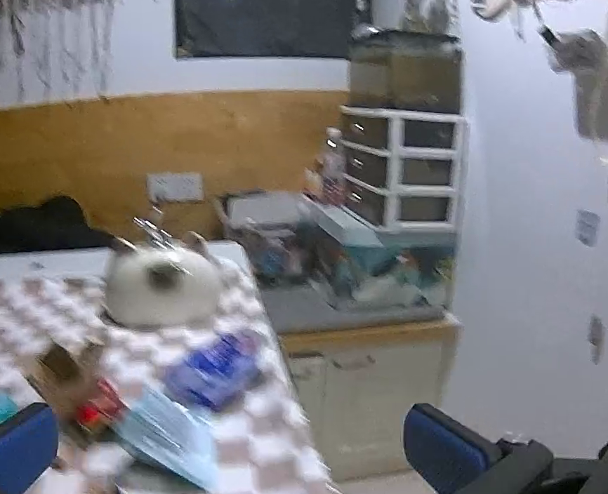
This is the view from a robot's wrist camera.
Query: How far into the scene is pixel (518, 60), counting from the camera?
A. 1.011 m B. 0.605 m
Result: A
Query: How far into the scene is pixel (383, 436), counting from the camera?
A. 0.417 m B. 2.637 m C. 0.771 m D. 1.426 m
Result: D
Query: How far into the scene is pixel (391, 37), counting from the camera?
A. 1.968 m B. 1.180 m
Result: B
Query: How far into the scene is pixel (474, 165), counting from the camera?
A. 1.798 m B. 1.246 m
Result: B
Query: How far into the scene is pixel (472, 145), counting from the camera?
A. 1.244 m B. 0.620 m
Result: A
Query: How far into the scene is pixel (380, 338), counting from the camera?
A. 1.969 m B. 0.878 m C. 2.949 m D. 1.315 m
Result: D
